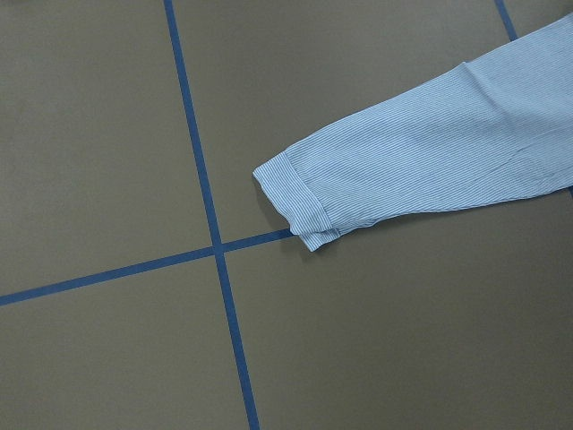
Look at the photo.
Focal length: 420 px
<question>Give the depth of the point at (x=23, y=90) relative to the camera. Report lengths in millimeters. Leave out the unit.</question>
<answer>499</answer>
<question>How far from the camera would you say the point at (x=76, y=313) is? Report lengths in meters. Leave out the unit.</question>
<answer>0.443</answer>
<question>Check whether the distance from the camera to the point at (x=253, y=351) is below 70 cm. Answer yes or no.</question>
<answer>yes</answer>
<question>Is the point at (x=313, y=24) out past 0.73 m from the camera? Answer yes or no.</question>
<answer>no</answer>
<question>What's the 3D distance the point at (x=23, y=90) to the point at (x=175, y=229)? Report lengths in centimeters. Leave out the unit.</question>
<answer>25.8</answer>
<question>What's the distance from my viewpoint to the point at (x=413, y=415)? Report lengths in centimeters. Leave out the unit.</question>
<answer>41.8</answer>
